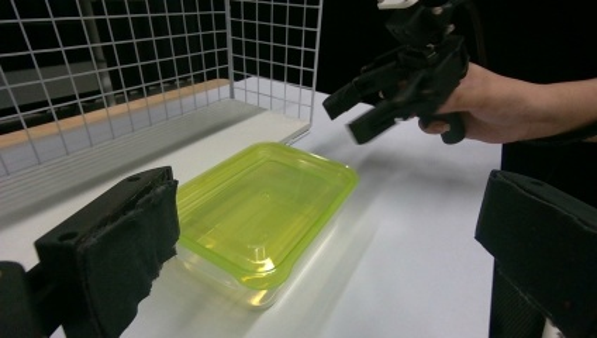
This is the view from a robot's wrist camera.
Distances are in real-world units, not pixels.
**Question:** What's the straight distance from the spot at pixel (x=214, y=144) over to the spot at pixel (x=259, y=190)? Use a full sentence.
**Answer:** Measured point to point, the spot at pixel (x=214, y=144) and the spot at pixel (x=259, y=190) are 4.1 inches apart.

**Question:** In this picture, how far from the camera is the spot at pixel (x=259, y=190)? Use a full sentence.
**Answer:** The camera is separated from the spot at pixel (x=259, y=190) by 12.2 inches.

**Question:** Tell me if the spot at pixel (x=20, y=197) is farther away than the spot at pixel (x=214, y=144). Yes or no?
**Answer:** No

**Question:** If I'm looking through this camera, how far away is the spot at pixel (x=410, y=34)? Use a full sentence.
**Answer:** From the viewpoint of this photo, the spot at pixel (x=410, y=34) is 10.3 inches away.

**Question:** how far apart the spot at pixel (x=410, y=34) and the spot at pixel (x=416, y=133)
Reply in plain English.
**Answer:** Straight-line distance, the spot at pixel (x=410, y=34) to the spot at pixel (x=416, y=133): 9.6 inches.

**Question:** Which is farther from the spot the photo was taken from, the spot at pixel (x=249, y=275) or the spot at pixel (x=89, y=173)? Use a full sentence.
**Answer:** Out of the spot at pixel (x=249, y=275) and the spot at pixel (x=89, y=173), the one further from the camera is the spot at pixel (x=89, y=173).

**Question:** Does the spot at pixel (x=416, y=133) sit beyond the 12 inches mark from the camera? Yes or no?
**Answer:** Yes

